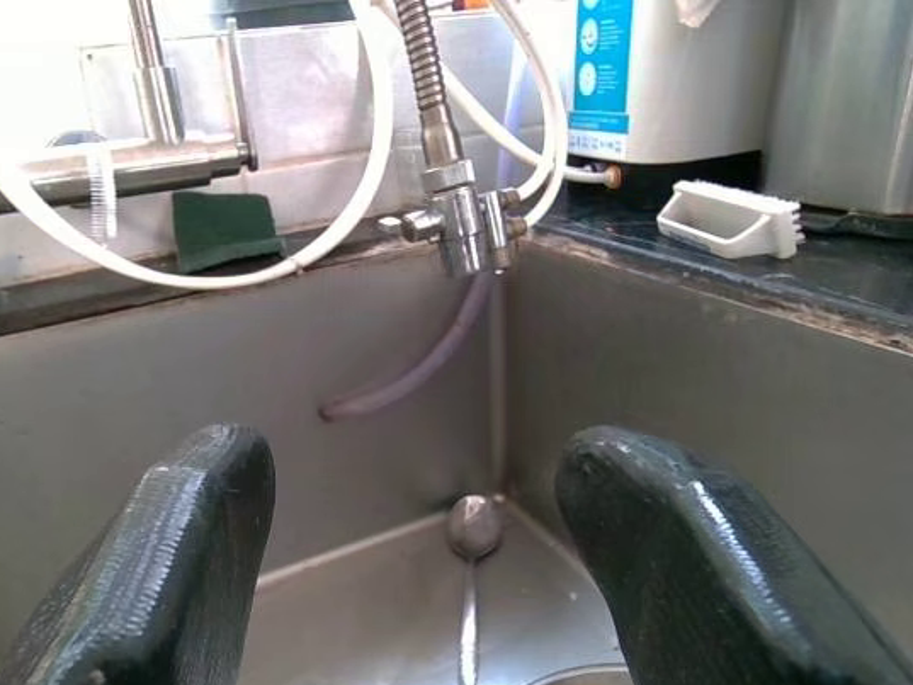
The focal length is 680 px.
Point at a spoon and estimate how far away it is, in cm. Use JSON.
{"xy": [476, 517], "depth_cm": 49.7}
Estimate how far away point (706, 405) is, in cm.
32.8
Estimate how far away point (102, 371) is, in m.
0.384
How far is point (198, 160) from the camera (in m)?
0.383
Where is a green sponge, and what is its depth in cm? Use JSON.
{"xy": [220, 230], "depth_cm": 42.5}
